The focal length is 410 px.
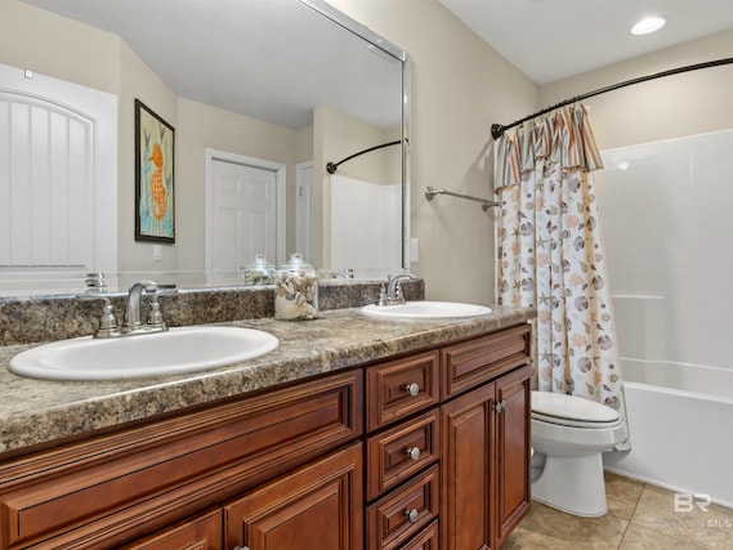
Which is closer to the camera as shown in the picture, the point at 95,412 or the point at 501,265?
the point at 95,412

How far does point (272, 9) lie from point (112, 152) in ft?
2.43

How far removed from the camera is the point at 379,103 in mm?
1767

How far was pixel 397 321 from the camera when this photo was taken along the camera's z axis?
1.22m

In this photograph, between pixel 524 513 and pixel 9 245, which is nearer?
pixel 9 245

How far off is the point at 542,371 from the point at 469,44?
1.85 meters

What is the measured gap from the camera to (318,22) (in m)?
1.48

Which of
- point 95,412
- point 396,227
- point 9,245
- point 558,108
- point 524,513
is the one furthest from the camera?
point 558,108

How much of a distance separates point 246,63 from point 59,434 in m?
1.20

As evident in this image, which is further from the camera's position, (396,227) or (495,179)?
(495,179)

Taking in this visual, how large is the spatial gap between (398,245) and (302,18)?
962 mm

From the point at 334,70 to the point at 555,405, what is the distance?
1.76 meters

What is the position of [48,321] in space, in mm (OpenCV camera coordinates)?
(-704, 103, 863)

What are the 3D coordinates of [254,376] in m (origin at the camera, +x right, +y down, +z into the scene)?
(-0.18, 0.16, 0.64)

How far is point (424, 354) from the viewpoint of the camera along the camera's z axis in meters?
1.04

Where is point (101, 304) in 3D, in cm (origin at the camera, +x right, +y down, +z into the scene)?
(-63, 7, 93)

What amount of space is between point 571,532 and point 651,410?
79 cm

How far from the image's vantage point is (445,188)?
2113mm

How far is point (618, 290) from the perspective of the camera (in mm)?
2717

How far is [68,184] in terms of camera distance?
3.00 feet

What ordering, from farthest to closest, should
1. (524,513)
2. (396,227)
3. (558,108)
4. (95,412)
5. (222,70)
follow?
1. (558,108)
2. (396,227)
3. (524,513)
4. (222,70)
5. (95,412)

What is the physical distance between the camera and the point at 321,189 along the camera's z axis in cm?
150

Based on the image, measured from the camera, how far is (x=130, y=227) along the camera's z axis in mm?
1027
